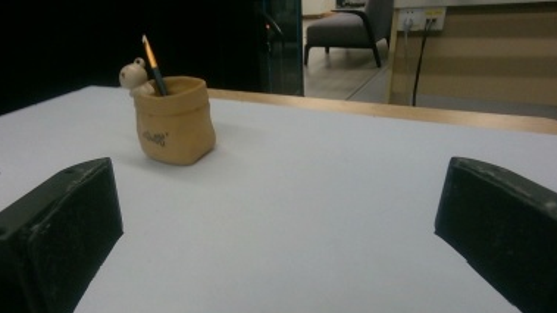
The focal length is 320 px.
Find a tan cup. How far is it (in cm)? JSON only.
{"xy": [174, 124], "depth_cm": 31.6}
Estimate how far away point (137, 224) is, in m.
0.265
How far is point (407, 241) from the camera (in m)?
0.214
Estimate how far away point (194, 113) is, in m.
0.322
